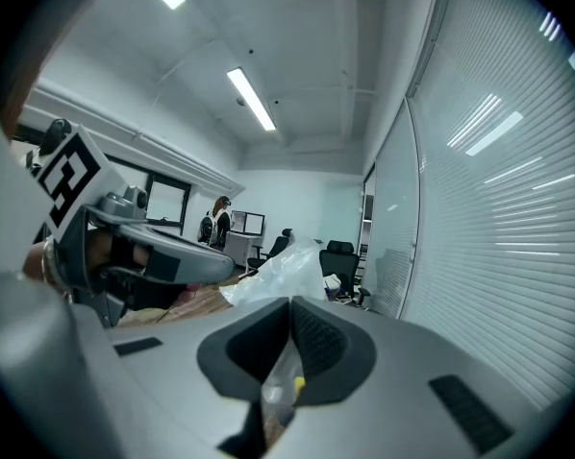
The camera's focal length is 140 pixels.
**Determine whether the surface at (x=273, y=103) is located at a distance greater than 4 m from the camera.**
no

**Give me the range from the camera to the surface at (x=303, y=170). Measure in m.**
3.070

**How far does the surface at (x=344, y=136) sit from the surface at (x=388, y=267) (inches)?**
116.0

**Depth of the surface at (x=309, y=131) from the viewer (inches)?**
115.5

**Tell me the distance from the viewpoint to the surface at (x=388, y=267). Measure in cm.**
104.9

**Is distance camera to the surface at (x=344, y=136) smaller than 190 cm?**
no

